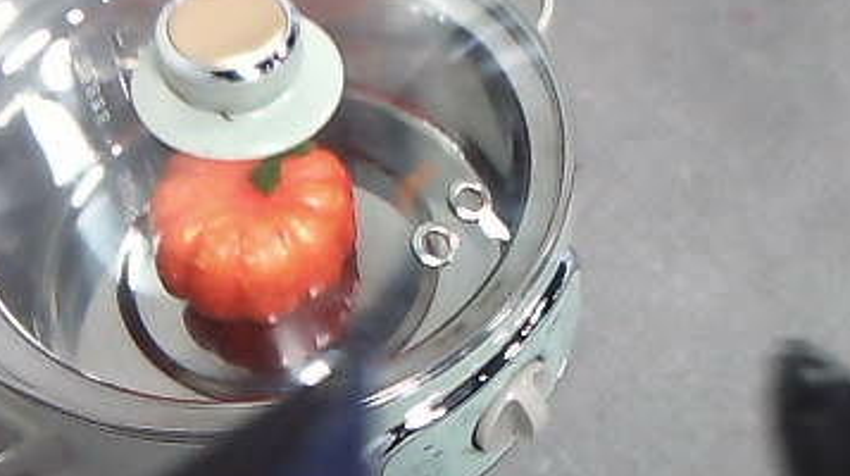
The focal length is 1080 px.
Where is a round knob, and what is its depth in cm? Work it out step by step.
Location: (227, 34)
Edge pixels: (155, 46), (298, 46)
Apparent size = 298 − 155 = 143 px
True size ≈ 4.6 cm
Depth = focal length × true size ÷ apparent size = 1080 × 4.6 ÷ 143 = 34.7 cm
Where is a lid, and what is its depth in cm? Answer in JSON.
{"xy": [236, 148], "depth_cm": 36.9}
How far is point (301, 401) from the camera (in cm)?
11.4
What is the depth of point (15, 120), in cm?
41.7
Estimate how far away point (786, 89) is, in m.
0.63
